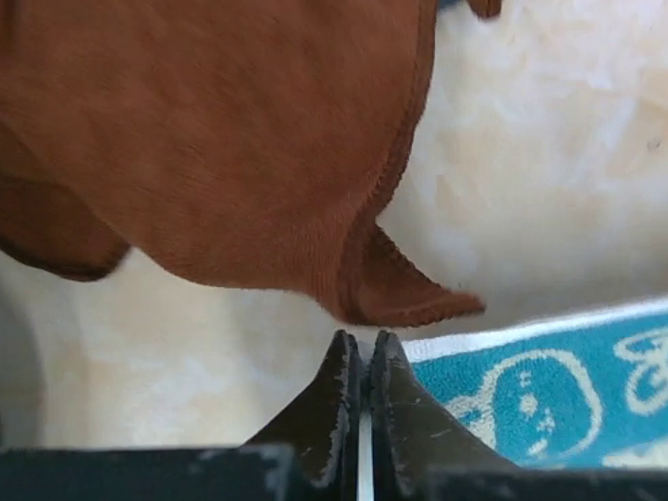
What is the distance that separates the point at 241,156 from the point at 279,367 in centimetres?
8.5

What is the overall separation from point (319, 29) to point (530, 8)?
105mm

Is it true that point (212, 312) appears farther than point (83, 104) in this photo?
Yes

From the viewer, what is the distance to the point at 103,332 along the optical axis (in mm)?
242

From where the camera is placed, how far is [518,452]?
0.226 m

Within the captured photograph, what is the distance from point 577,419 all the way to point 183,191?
0.577ft

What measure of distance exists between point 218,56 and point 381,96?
0.057 meters

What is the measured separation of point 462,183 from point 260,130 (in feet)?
0.281

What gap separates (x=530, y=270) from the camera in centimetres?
23.7

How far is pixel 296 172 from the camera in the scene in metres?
0.215

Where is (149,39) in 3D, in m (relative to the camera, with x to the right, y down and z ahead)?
(-0.061, -0.070, 0.201)

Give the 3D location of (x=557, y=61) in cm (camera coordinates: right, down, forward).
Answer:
(9.4, -8.0, 24.4)

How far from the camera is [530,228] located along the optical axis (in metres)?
0.238

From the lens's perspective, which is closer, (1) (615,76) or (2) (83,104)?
(2) (83,104)

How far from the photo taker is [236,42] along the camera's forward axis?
0.654ft

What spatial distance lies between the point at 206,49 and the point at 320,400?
0.143 m

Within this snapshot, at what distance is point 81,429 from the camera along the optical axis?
0.239 meters

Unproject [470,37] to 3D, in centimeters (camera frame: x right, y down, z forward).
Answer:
(5.8, -9.0, 24.6)

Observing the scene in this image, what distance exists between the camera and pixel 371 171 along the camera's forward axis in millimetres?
213

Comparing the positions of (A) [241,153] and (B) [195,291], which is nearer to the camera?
(A) [241,153]

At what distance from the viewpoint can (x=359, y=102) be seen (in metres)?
0.210
